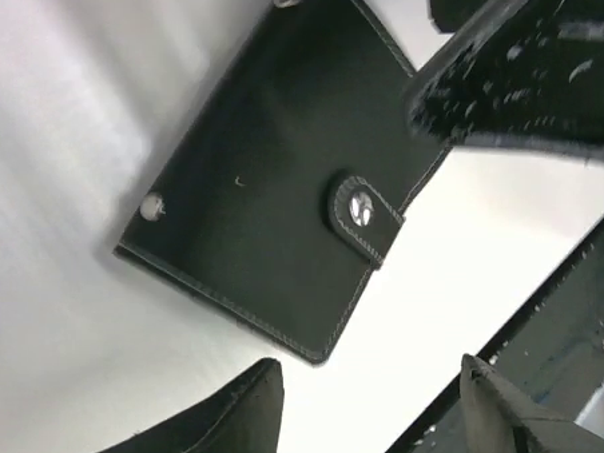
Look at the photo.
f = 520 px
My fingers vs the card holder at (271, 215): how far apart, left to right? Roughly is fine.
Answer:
left 3 centimetres
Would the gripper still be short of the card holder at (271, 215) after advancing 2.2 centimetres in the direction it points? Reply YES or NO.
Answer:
YES
